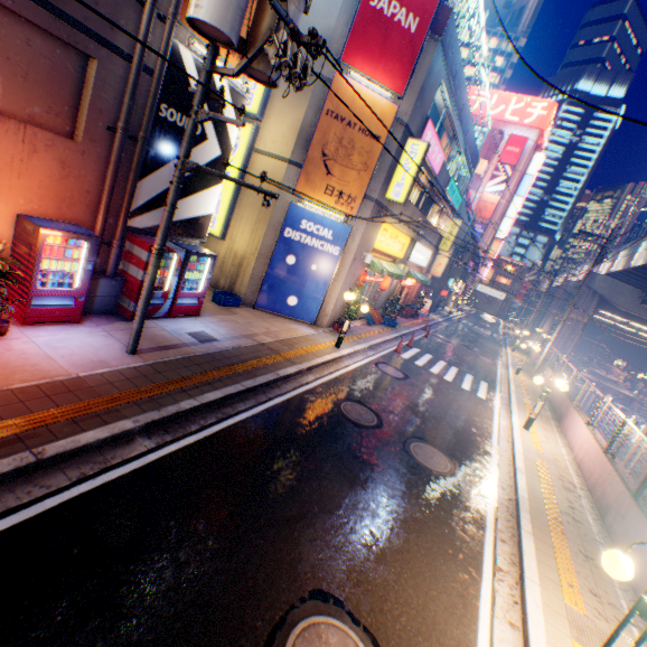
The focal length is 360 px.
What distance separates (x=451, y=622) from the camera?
193 inches

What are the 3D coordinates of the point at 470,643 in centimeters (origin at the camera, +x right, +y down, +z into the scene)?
(192, 415, 472)

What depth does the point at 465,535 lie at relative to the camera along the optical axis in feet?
21.9

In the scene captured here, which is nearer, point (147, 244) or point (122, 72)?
point (122, 72)

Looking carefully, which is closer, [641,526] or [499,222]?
[641,526]

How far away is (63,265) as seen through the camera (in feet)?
24.5

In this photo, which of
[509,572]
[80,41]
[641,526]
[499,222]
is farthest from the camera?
[499,222]

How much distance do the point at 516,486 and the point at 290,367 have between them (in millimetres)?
6466

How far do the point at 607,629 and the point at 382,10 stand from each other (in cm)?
1676

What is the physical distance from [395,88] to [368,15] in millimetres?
2381

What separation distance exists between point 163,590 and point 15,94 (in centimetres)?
845

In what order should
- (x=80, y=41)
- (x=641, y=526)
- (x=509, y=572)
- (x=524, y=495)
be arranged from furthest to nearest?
(x=524, y=495) > (x=641, y=526) > (x=80, y=41) > (x=509, y=572)

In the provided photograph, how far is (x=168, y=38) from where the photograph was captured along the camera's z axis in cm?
758

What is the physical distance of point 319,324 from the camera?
15646 mm

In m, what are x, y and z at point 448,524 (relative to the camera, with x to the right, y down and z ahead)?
(2.35, 3.77, 6.79)

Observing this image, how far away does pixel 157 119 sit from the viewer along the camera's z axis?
8.29 m

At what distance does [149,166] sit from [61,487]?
283 inches

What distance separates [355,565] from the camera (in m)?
5.17

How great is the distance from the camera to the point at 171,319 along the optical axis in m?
10.4

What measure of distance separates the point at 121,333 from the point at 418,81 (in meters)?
13.4

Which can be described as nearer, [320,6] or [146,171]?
[146,171]

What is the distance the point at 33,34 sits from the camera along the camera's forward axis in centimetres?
633

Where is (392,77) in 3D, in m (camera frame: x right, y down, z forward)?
(2.50, -8.89, 12.75)
